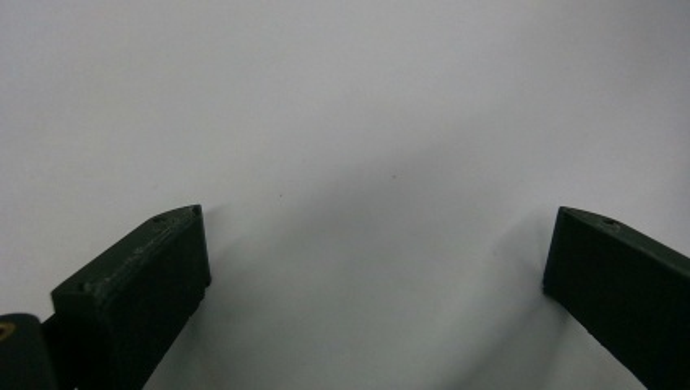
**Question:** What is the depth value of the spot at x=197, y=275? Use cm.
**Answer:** 8.2 centimeters

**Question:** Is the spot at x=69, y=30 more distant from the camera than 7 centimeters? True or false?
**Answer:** true

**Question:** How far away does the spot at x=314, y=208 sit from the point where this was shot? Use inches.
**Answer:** 4.3 inches

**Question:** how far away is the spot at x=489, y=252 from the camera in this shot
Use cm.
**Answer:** 10.3 centimeters

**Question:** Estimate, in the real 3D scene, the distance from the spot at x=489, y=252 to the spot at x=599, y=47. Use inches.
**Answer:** 4.0 inches

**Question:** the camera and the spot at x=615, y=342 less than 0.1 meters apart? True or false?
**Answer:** true

